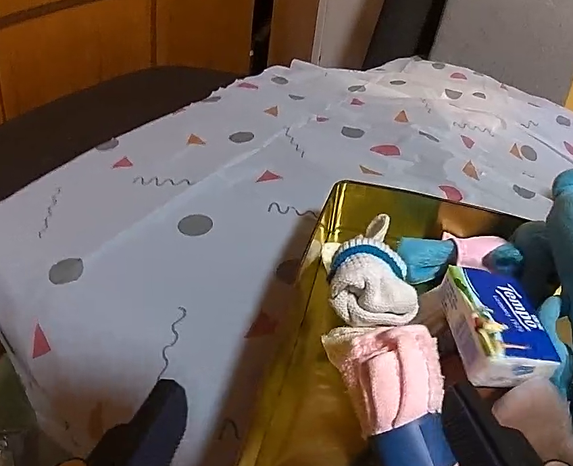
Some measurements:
what is distance of point column 519, row 76 to the camera
In cm, please.
Answer: Approximately 88cm
Give me the range from the camera to point column 0, row 421. In cm, please.
Answer: Approximately 68cm
Compare point column 138, row 364 with point column 62, row 277: which one is closer to the camera?
Answer: Point column 138, row 364
what is distance of point column 476, row 21 to the camera
In cm, please.
Answer: Approximately 91cm
whether point column 364, row 28 is farther from the viewer than point column 23, row 28
(Y/N)
Answer: Y
